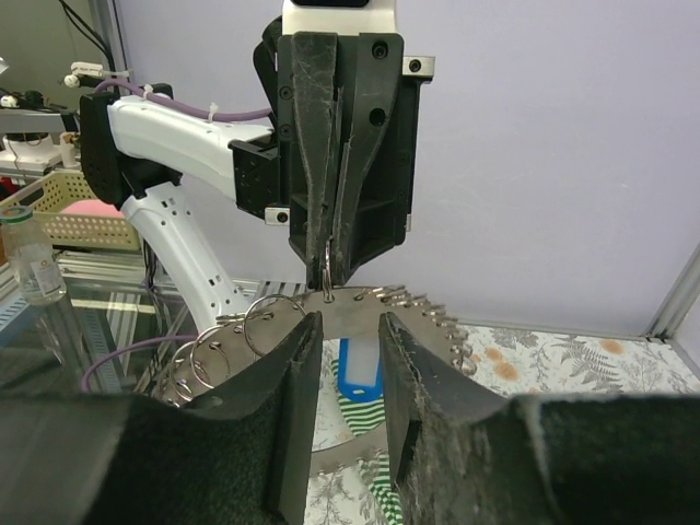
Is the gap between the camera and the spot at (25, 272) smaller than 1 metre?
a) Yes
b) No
a) Yes

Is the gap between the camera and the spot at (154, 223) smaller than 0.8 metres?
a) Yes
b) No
a) Yes

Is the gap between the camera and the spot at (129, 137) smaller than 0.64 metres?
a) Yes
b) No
a) Yes

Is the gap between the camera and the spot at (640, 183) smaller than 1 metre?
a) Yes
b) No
a) Yes

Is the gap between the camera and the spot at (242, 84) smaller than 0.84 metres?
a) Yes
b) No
a) Yes

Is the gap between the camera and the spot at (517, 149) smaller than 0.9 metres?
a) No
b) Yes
b) Yes

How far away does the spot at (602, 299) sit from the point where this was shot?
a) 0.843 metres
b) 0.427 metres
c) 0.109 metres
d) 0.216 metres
a) 0.843 metres

